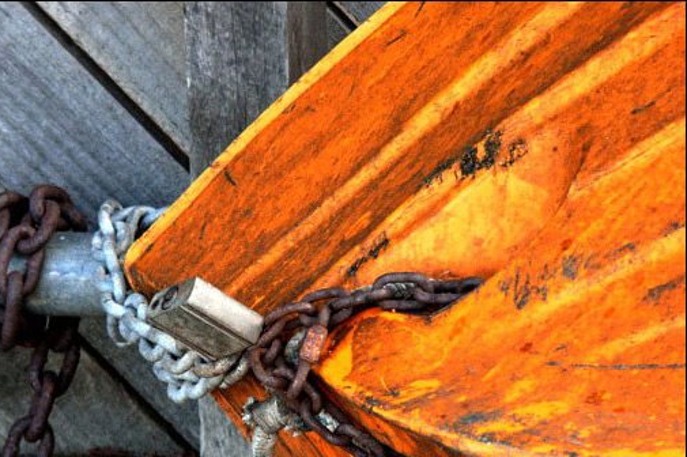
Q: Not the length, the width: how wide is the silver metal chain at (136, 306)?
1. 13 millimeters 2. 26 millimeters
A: 2
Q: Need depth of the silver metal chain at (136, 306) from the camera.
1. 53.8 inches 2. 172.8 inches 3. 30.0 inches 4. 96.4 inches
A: 3
